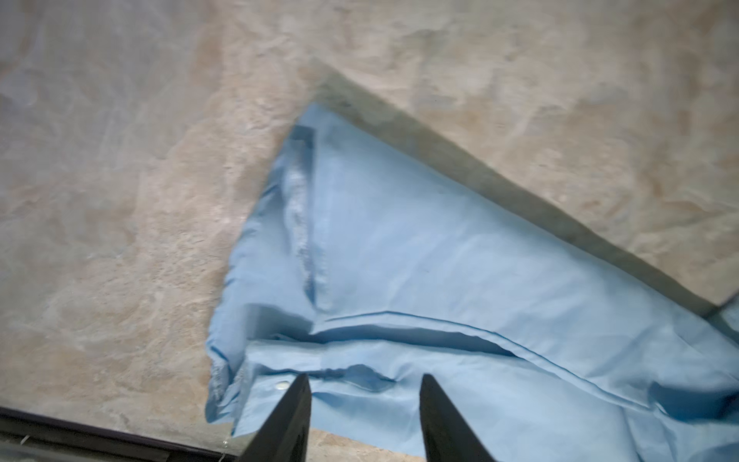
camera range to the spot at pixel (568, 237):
18.8 centimeters
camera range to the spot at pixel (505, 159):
16.0 centimeters
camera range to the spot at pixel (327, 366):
21.2 centimeters
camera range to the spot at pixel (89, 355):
21.3 centimeters
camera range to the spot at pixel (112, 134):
14.1 centimeters
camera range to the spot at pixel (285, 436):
6.5 centimeters
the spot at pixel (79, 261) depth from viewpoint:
17.4 centimeters
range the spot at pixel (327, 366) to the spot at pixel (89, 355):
19.7 centimeters
